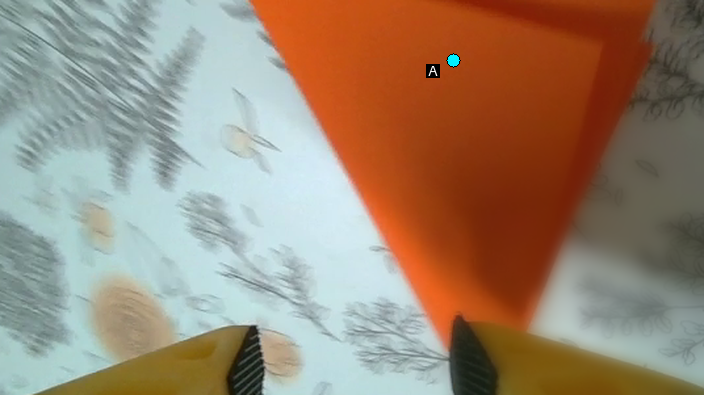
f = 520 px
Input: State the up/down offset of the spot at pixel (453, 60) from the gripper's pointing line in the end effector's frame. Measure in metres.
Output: up 0.043 meters
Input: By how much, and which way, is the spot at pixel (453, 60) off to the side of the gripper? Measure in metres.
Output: right 0.020 meters
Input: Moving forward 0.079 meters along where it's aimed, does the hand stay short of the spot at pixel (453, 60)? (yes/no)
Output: no
